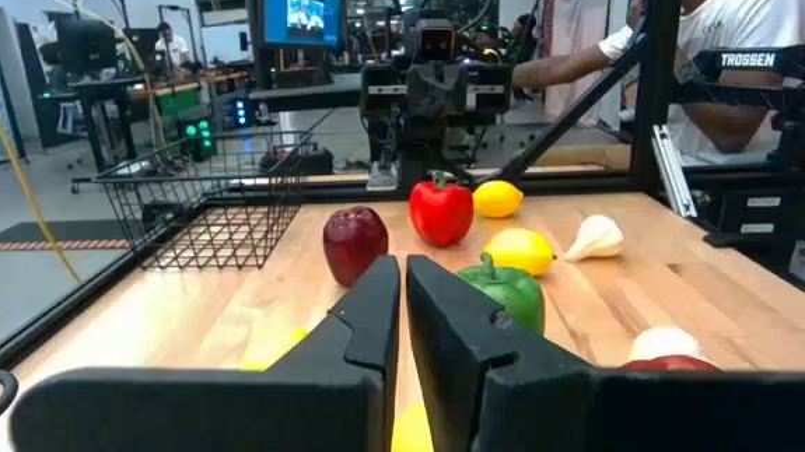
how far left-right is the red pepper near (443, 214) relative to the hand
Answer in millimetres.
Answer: right: 88
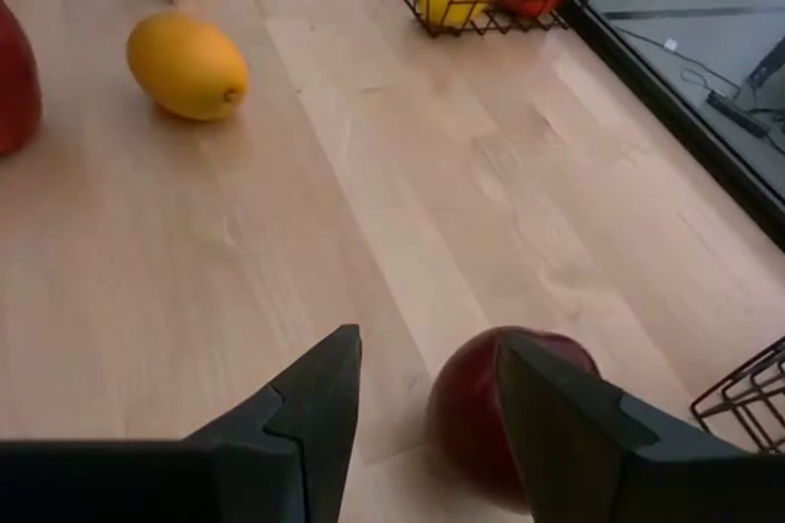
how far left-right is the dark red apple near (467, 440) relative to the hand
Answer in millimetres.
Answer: right: 17
